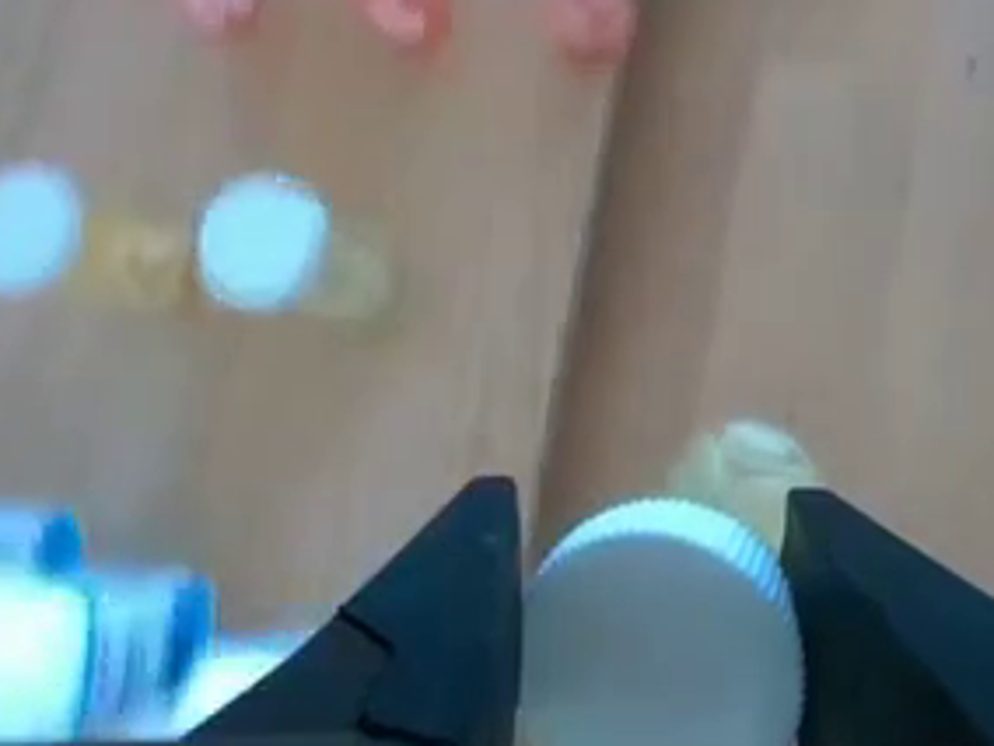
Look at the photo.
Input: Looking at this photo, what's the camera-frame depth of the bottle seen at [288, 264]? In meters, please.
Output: approximately 0.252 meters
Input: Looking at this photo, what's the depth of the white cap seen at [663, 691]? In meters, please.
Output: approximately 0.099 meters
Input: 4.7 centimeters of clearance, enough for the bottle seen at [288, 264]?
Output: yes
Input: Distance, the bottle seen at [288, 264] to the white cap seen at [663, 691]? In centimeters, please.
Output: approximately 17.5 centimeters
